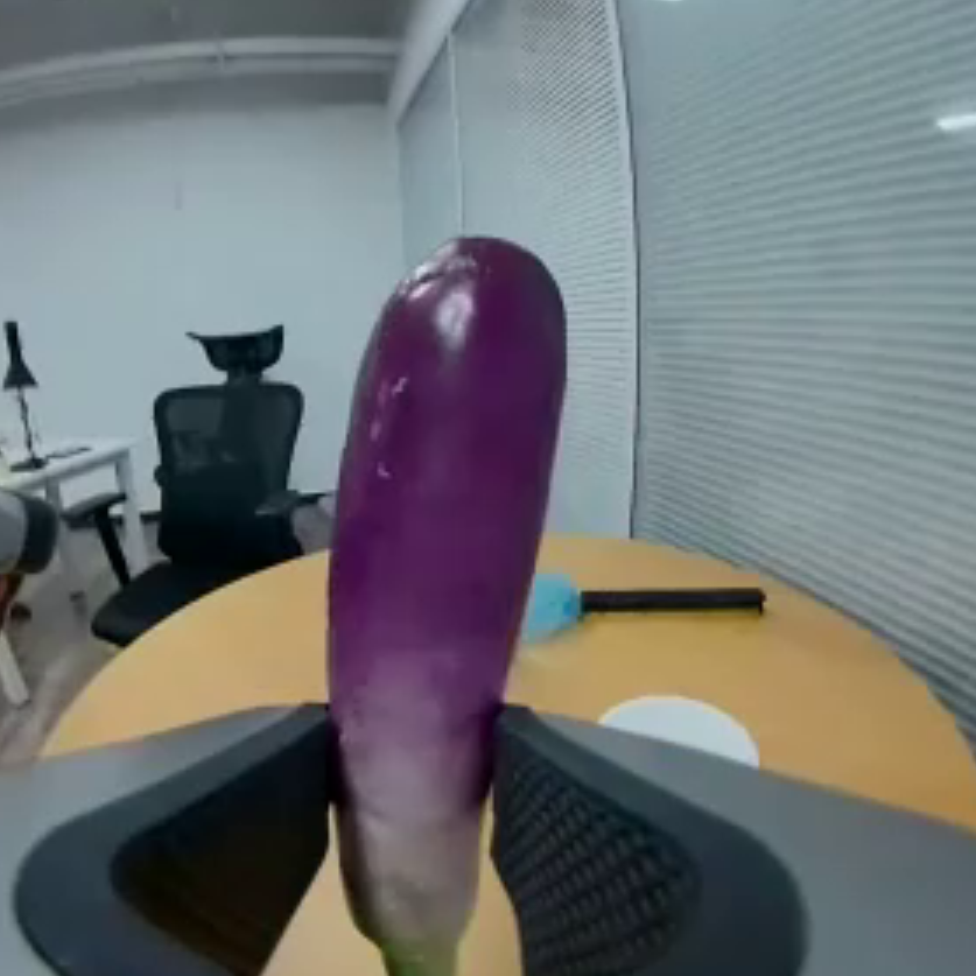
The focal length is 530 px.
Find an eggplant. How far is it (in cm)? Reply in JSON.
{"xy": [460, 397], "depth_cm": 10.5}
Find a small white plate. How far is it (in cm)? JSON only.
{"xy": [676, 718], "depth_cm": 46.6}
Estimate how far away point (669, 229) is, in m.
0.927
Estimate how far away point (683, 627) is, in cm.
63.5
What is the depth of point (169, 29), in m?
2.492
